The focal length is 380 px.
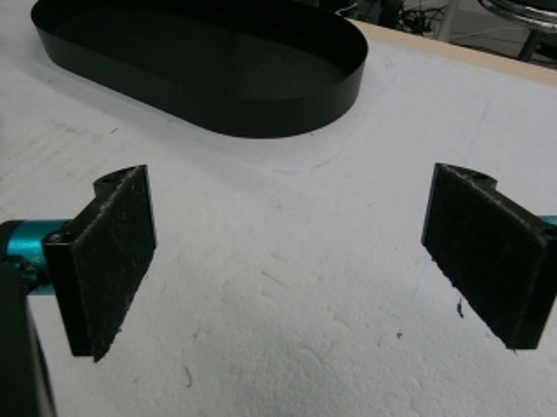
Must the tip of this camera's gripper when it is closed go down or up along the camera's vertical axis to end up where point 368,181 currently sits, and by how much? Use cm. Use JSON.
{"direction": "up", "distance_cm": 2.4}

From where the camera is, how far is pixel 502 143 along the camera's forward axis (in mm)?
250

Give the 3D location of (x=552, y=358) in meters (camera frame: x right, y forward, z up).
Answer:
(0.109, 0.155, -0.060)

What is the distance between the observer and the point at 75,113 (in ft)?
0.847

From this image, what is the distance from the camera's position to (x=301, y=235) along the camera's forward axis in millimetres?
193

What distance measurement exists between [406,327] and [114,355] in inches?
4.75

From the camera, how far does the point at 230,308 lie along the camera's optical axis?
164 millimetres

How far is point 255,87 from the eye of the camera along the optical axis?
0.935 feet

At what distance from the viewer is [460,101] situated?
0.282 metres

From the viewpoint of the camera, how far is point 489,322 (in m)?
0.086

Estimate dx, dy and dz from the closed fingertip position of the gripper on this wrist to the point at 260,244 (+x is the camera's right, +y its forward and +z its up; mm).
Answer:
(-12, 76, -9)

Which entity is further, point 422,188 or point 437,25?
point 437,25

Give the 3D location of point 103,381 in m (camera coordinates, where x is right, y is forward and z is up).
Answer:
(-0.067, 0.140, -0.066)

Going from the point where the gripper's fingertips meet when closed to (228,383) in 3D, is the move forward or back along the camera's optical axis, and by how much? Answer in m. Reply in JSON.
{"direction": "forward", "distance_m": 0.030}

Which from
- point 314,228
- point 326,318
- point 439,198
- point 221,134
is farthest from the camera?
point 221,134

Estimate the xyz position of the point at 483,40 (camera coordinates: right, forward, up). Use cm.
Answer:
(91.4, 173.5, 75.3)

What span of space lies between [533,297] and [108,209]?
0.295 ft

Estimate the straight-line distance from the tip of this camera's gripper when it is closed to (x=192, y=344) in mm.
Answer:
72

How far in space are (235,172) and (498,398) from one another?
0.530 ft

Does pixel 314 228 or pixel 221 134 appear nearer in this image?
pixel 314 228

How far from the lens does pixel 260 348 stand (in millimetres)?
152

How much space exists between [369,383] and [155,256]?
110 mm

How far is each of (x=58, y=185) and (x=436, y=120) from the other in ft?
0.806

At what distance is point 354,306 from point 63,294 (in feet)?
0.408

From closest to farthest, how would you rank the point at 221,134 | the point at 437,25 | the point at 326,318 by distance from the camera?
the point at 326,318 → the point at 221,134 → the point at 437,25

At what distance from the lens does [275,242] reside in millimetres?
189

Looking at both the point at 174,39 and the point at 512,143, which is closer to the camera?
the point at 512,143
